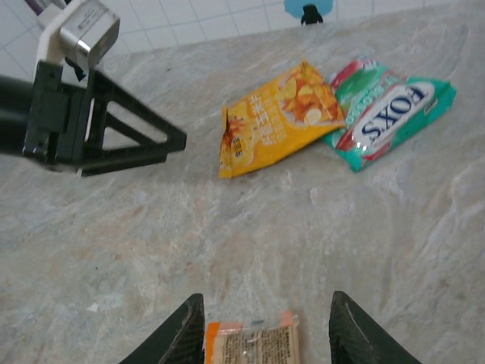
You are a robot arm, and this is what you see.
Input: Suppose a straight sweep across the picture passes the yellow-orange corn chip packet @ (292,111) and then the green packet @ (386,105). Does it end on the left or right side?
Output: right
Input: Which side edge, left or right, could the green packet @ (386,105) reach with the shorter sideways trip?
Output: right
